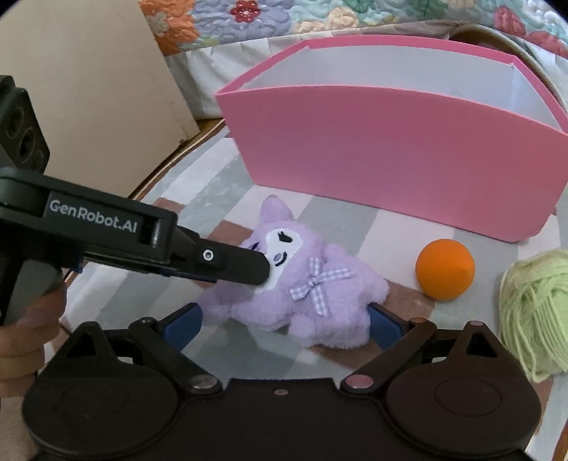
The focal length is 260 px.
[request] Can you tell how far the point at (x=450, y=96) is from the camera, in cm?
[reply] 10.5 centimetres
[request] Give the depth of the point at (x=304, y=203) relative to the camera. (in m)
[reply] 0.236 metres
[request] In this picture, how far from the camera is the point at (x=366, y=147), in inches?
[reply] 6.6 inches
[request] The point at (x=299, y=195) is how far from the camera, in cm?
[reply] 24.4 centimetres
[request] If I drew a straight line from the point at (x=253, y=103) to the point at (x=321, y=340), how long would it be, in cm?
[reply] 16.9 centimetres
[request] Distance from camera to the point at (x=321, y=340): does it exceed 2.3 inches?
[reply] yes
